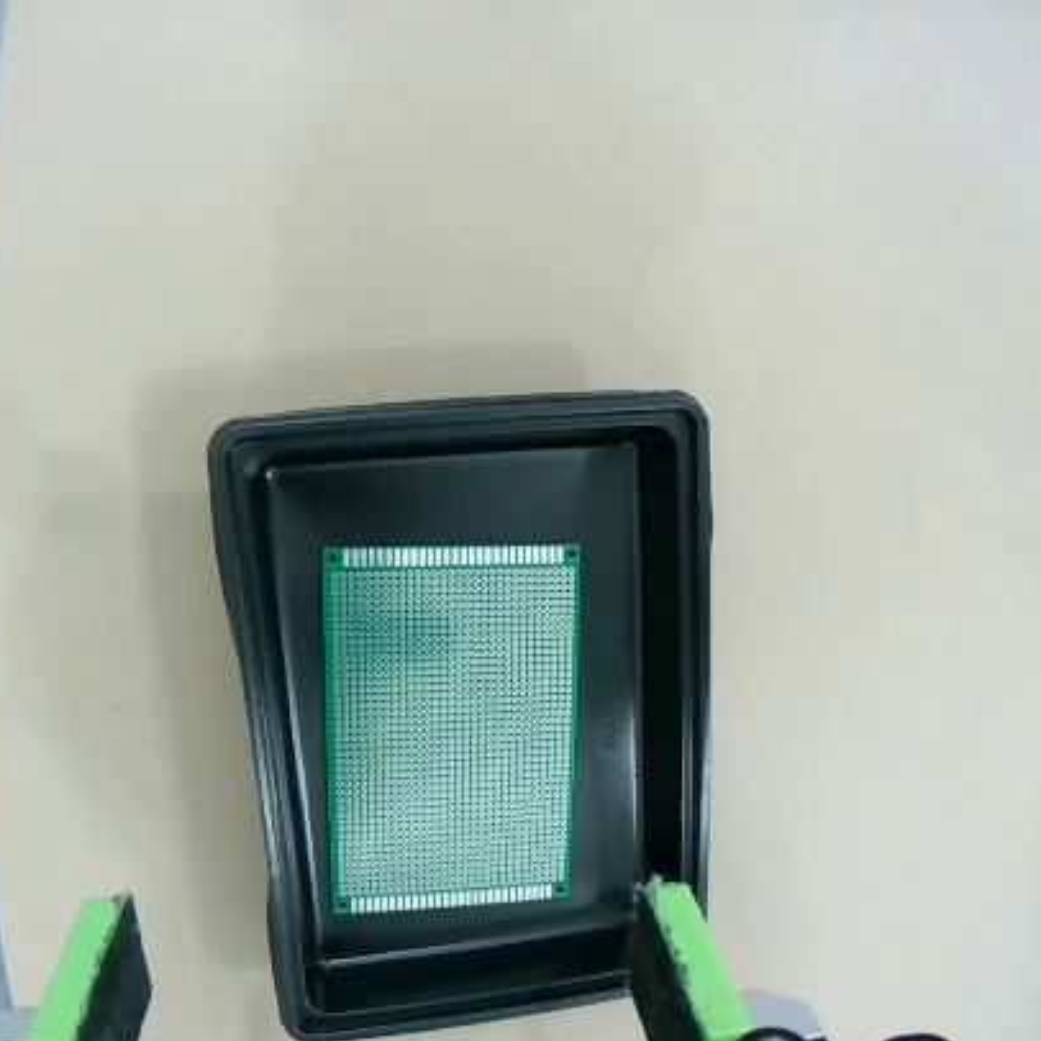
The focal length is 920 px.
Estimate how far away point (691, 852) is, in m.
0.27
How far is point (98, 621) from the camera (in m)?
0.27
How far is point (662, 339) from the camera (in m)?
0.27
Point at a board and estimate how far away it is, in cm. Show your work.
Position in the image: (452, 726)
Endpoints: (325, 731), (574, 727)
Size in the image = sqrt((574 - 325)**2 + (731 - 727)**2) = 249 px
Physical size ~ 7.9 cm
Distance from the camera = focal length * physical size / size in the image = 920 * 7.9 / 249 = 29.2 cm
